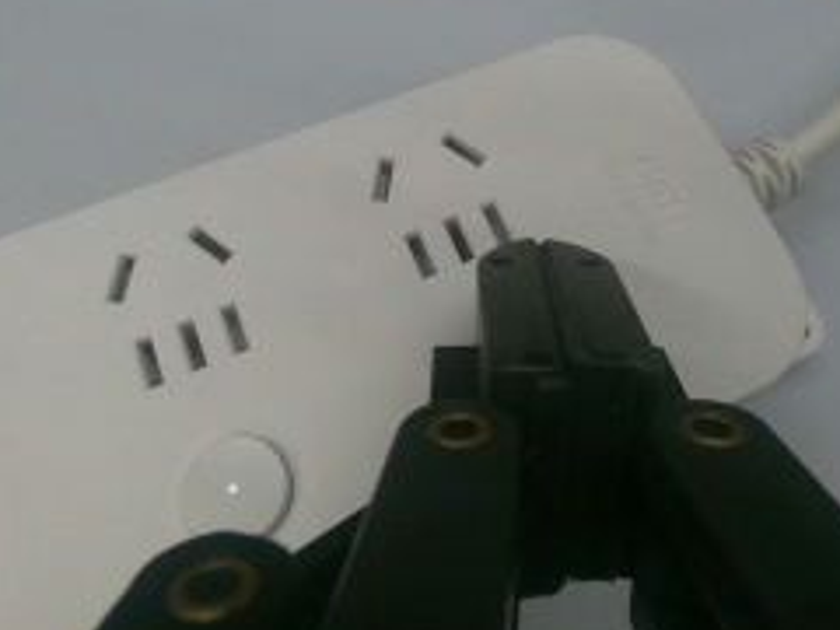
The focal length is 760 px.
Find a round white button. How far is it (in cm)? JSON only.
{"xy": [236, 481], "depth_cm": 10.6}
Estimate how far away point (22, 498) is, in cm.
10.5
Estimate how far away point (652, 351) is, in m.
0.077
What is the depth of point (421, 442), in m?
0.068
